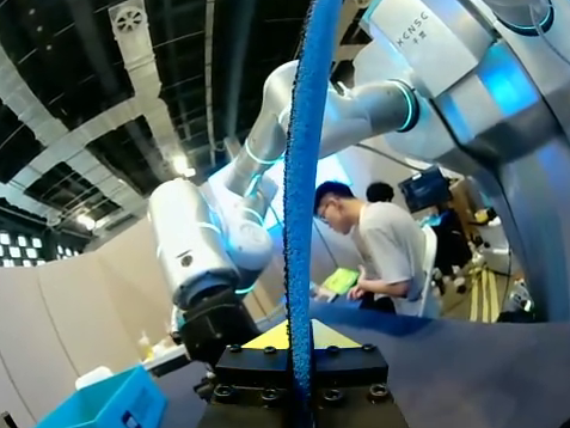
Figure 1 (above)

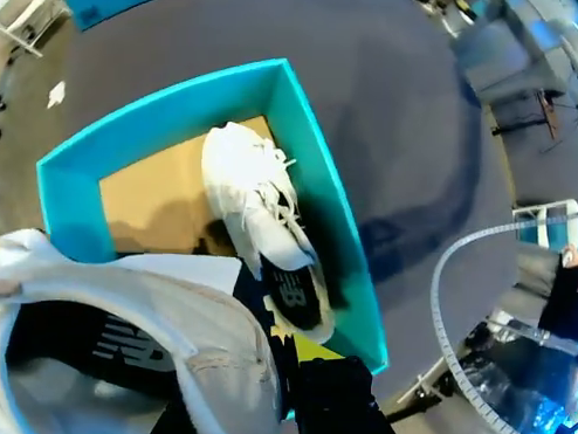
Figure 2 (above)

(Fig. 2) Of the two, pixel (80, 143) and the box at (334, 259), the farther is the box at (334, 259).
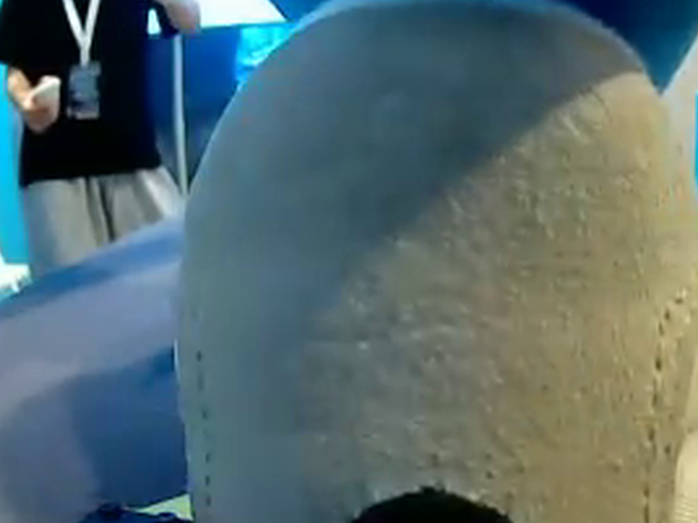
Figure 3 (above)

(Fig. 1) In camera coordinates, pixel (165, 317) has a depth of 2.20 m.
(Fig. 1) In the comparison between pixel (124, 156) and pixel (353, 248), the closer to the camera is pixel (353, 248).
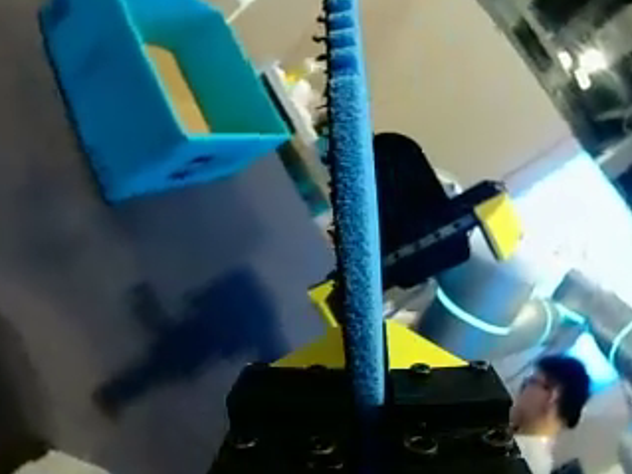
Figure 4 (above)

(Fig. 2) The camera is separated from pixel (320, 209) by 0.29 m.
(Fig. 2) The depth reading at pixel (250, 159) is 0.27 m.
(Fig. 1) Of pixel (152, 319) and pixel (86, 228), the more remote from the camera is pixel (86, 228).
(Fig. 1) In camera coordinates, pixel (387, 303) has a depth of 0.99 m.
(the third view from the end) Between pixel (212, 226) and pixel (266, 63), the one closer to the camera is pixel (266, 63).
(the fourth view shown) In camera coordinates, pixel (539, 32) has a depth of 5.17 m.
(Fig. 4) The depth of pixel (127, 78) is 0.41 m.
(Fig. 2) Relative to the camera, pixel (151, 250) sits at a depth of 0.31 m.
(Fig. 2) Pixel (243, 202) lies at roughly 0.26 m from the camera.
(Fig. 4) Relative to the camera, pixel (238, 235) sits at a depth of 0.71 m.
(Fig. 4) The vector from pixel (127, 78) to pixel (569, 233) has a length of 1.96 m.
